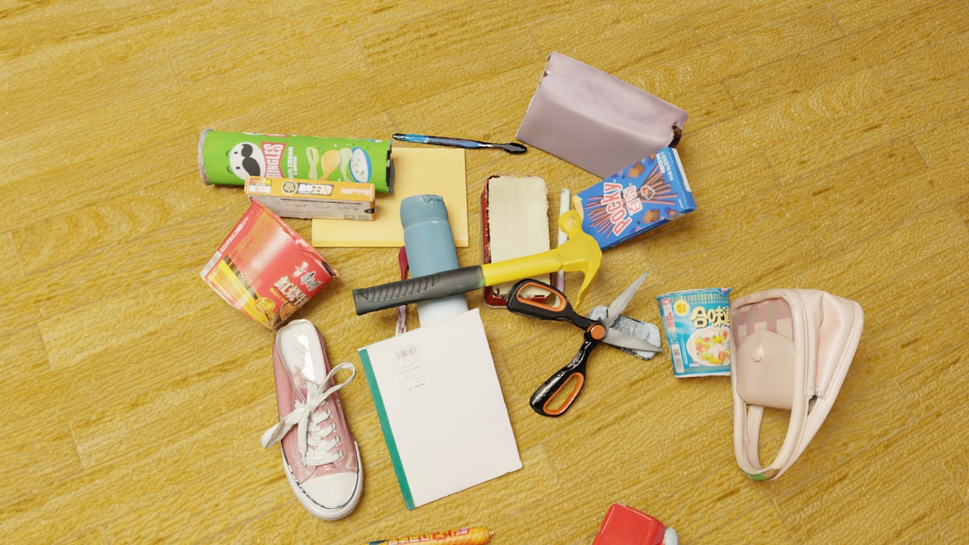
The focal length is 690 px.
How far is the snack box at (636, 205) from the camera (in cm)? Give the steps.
Opposite edges: (582, 227), (687, 179)
Actual size parallel to the image plane: about 15.1 cm
Apparent size = sqrt((687 - 582)^2 + (227 - 179)^2) = 115 px
Depth = focal length * actual size / apparent size = 690 * 15.1 / 115 = 90.6 cm
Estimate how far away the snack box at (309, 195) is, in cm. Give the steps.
Opposite edges: (246, 194), (375, 202)
Actual size parallel to the image plane: about 16.2 cm
Apparent size = sqrt((375 - 246)^2 + (202 - 194)^2) = 129 px
Depth = focal length * actual size / apparent size = 690 * 16.2 / 129 = 86.7 cm
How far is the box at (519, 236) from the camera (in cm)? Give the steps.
Opposite edges: (500, 175), (505, 307)
Actual size parallel to the image plane: about 17.2 cm
Apparent size = sqrt((505 - 500)^2 + (307 - 175)^2) = 132 px
Depth = focal length * actual size / apparent size = 690 * 17.2 / 132 = 89.9 cm
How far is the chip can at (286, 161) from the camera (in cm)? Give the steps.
Opposite edges: (197, 157), (394, 169)
Actual size parallel to the image plane: about 25.1 cm
Apparent size = sqrt((394 - 197)^2 + (169 - 157)^2) = 197 px
Depth = focal length * actual size / apparent size = 690 * 25.1 / 197 = 87.9 cm
